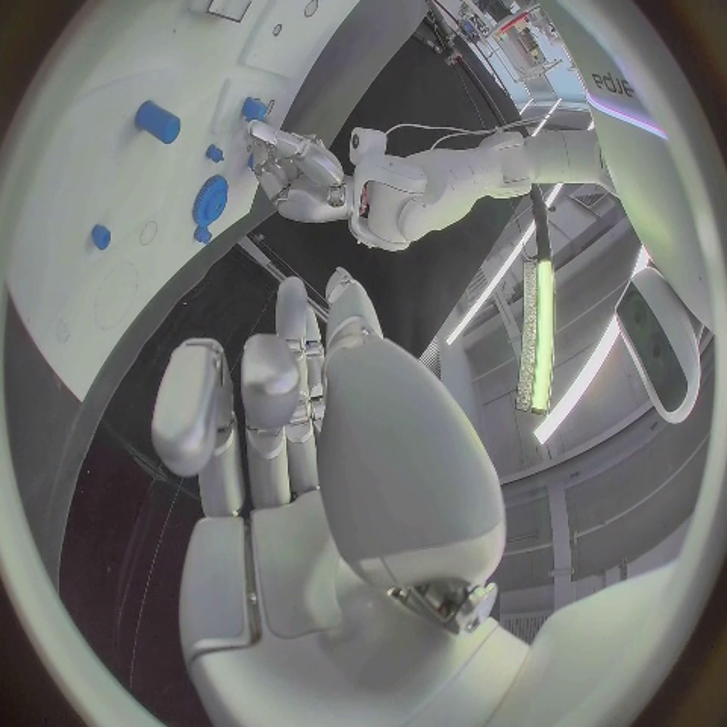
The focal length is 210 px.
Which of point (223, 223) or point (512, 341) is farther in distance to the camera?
point (512, 341)

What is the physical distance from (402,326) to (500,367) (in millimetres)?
2333

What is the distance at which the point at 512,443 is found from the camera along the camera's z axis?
2.38m

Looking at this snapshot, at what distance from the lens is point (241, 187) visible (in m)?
0.27

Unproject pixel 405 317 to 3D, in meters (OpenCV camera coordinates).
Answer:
(0.329, -0.248, 1.332)

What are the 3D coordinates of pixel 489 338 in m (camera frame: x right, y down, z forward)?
(2.104, -0.315, 2.800)

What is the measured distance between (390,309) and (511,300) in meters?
2.68

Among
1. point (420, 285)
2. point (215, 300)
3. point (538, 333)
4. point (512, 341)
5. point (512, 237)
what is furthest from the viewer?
point (512, 237)

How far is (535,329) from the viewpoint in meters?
0.46

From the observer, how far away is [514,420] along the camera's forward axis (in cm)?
245.8

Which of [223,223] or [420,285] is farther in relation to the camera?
[420,285]

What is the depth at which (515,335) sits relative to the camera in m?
2.04

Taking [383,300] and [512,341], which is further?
[512,341]

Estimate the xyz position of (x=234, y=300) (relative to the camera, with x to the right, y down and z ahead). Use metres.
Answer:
(-0.557, -0.230, 0.817)

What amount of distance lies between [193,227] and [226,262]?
690 millimetres

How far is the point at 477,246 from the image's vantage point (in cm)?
115.7

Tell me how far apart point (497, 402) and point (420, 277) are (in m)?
2.53

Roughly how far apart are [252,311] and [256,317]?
0.03 metres

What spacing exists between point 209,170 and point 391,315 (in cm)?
121.1

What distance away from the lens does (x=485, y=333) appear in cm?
286.4

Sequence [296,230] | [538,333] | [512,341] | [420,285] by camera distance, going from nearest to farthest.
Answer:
[538,333] < [296,230] < [420,285] < [512,341]

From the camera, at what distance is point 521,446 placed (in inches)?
89.25

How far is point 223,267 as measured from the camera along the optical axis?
0.76 meters
